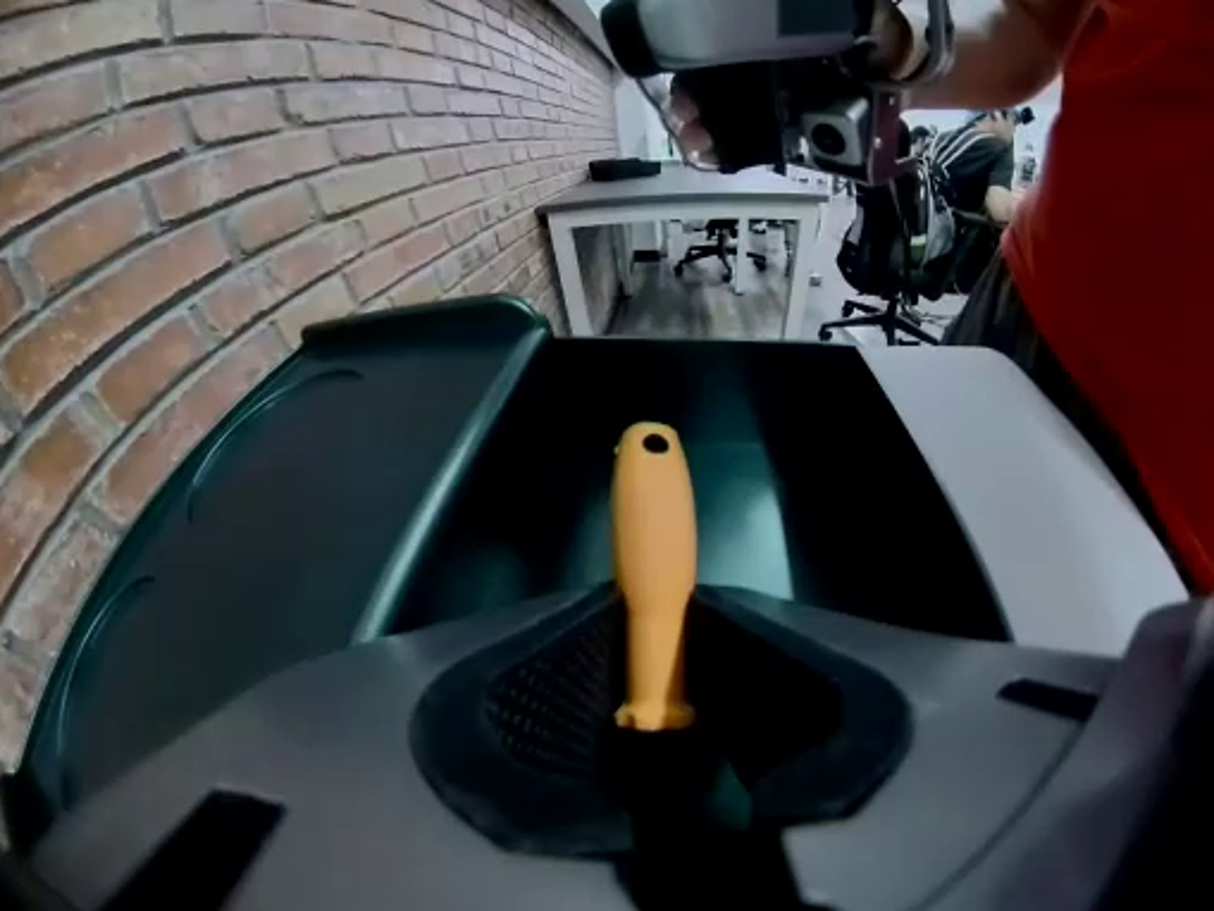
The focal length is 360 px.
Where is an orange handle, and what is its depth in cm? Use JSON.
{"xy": [647, 535], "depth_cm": 10.3}
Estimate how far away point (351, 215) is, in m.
0.351
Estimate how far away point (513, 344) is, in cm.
12.5
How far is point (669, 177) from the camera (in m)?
1.208
